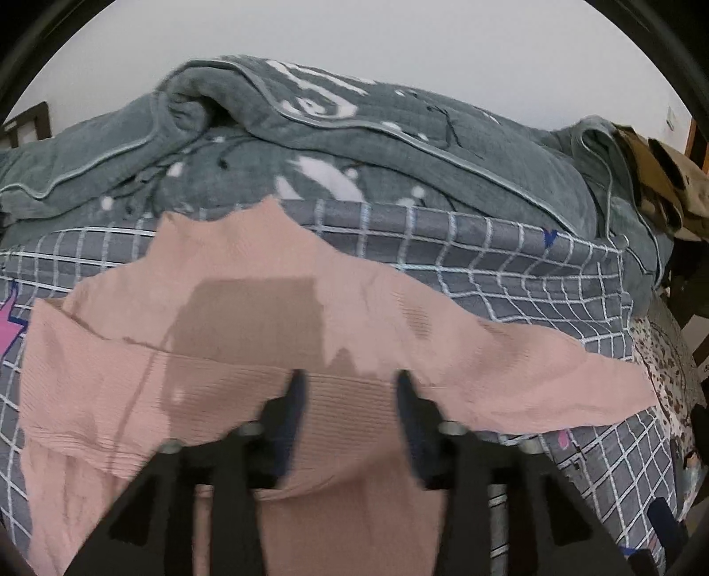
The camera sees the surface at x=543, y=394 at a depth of 18.1 cm.
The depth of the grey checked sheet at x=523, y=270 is 28.6 cm.
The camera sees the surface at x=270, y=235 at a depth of 23.1 cm.
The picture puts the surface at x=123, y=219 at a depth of 21.9 cm.
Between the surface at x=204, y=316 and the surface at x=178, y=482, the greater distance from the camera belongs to the surface at x=204, y=316.
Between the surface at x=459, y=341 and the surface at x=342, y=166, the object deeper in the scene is the surface at x=342, y=166.
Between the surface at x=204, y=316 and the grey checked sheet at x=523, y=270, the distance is 34.5 cm.
